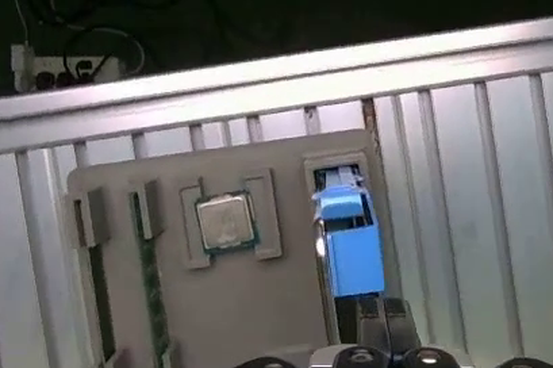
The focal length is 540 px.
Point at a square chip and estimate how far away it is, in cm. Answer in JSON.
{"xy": [226, 219], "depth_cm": 34.8}
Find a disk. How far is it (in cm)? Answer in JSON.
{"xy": [352, 248], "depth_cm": 21.3}
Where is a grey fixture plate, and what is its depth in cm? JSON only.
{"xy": [272, 324], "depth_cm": 36.1}
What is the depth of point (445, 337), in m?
0.375
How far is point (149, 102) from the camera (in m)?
0.368
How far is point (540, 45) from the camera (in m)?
0.378
